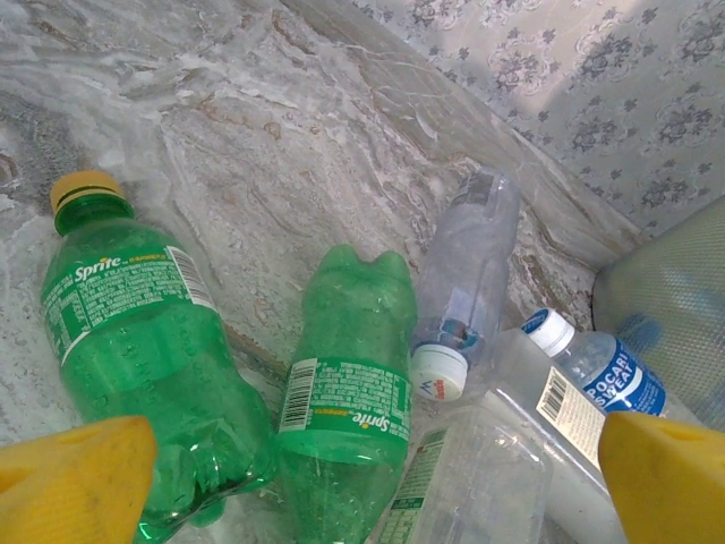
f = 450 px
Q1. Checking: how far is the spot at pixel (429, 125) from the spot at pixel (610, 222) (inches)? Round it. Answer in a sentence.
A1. The direct distance between the spot at pixel (429, 125) and the spot at pixel (610, 222) works out to 10 in.

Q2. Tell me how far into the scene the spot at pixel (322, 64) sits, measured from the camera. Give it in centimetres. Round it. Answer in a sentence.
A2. In this image, the depth of the spot at pixel (322, 64) is roughly 38 cm.

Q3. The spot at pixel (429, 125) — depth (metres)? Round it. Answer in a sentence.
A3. Seen from the camera, the spot at pixel (429, 125) lies at a depth of 0.41 m.

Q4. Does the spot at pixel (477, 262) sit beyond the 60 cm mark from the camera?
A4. no

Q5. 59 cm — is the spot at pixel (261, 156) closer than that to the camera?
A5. yes

